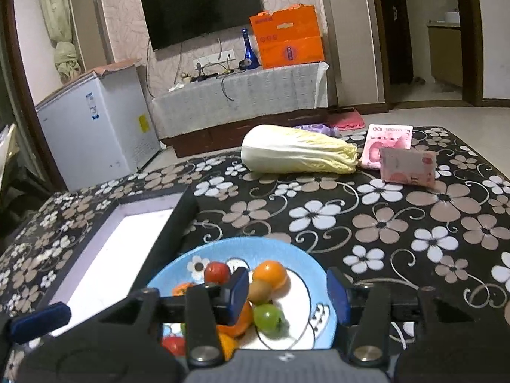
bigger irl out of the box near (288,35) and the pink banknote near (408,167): the box
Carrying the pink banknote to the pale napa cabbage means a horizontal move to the left in the frame.
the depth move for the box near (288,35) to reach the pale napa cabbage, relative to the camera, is closer
